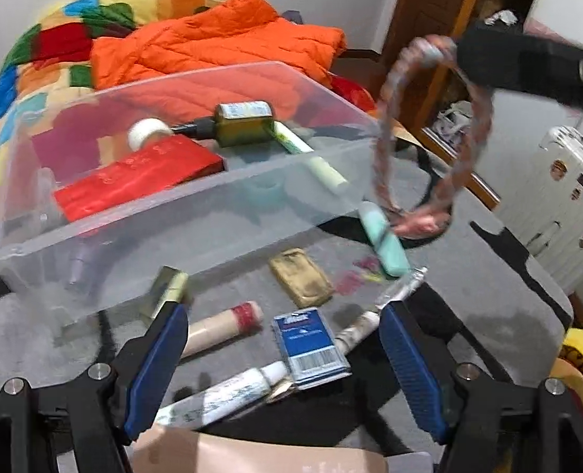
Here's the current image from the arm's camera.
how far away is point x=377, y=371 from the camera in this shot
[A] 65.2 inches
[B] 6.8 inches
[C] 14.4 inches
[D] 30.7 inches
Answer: B
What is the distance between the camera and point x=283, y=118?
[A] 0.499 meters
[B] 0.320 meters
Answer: B
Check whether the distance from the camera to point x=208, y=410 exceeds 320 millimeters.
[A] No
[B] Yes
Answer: A
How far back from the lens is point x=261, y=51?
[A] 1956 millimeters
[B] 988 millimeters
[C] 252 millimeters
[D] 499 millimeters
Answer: D
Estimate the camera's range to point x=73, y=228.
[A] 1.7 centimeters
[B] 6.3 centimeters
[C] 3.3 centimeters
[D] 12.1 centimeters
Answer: D
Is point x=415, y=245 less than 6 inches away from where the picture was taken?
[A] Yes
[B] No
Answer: B
